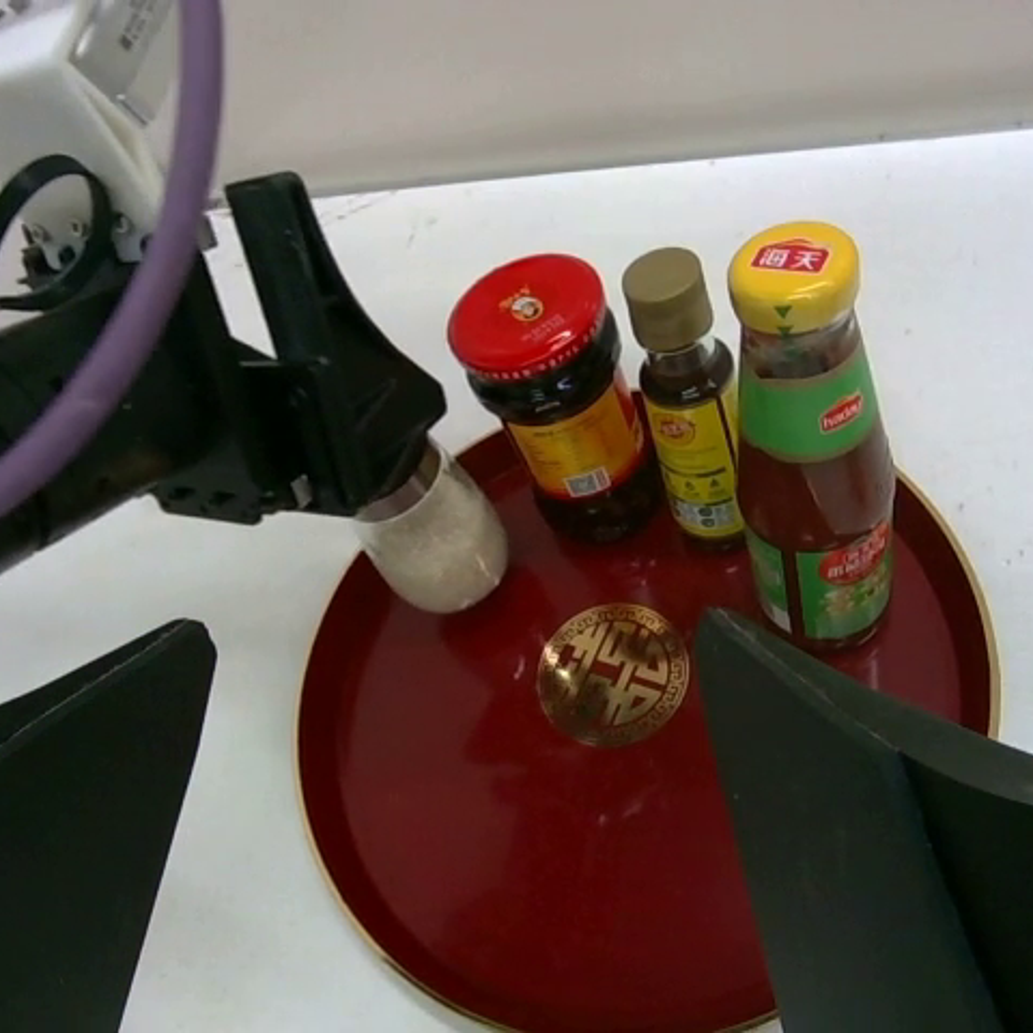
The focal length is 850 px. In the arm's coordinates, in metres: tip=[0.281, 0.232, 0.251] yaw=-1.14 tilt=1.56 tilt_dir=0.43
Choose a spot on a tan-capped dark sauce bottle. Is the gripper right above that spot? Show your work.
Tan-capped dark sauce bottle: at (681, 386)
Spot straight below the gripper: (696, 936)
Offset right in the picture ≈ 0.043 m
Offset up in the picture ≈ 0.164 m
Picture right, in the arm's axes = (cos(yaw), sin(yaw)) = (cos(-1.14), sin(-1.14)) = (0.418, -0.909)
Picture up, in the arm's axes = (-sin(yaw), cos(yaw)) = (0.909, 0.418)
Move = offset right · picture right + offset up · picture up = 0.043 · (0.418, -0.909) + 0.164 · (0.909, 0.418) = (0.167, 0.029) m
Goal = tip + move = (0.281, 0.232) + (0.167, 0.029) = (0.448, 0.261) m
Distance to move = √(0.167² + 0.029²) = 0.169 m
Lined up (within 0.02 m)? 0.169 ≥ 0.02, so no
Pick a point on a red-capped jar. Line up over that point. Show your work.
Red-capped jar: at (549, 386)
Spot straight below the gripper: (696, 936)
Offset right in the picture ≈ -0.004 m
Offset up in the picture ≈ 0.175 m
Picture right, in the arm's axes = (cos(yaw), sin(yaw)) = (cos(-1.14), sin(-1.14)) = (0.418, -0.909)
Picture up, in the arm's axes = (-sin(yaw), cos(yaw)) = (0.909, 0.418)
Move = offset right · picture right + offset up · picture up = -0.004 · (0.418, -0.909) + 0.175 · (0.909, 0.418) = (0.157, 0.077) m
Goal = tip + move = (0.281, 0.232) + (0.157, 0.077) = (0.438, 0.309) m
Distance to move = √(0.157² + 0.077²) = 0.175 m
Already lined up (within 0.02 m)? 0.175 ≥ 0.02, so no
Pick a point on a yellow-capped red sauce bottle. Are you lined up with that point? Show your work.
Yellow-capped red sauce bottle: at (801, 431)
Spot straight below the gripper: (696, 936)
Offset right in the picture ≈ 0.075 m
Offset up in the picture ≈ 0.100 m
Picture right, in the arm's axes = (cos(yaw), sin(yaw)) = (cos(-1.14), sin(-1.14)) = (0.418, -0.909)
Picture up, in the arm's axes = (-sin(yaw), cos(yaw)) = (0.909, 0.418)
Move = offset right · picture right + offset up · picture up = 0.075 · (0.418, -0.909) + 0.100 · (0.909, 0.418) = (0.122, -0.026) m
Goal = tip + move = (0.281, 0.232) + (0.122, -0.026) = (0.403, 0.206) m
Distance to move = √(0.122² + (-0.026)²) = 0.125 m
Lined up (within 0.02 m)? 0.125 ≥ 0.02, so no
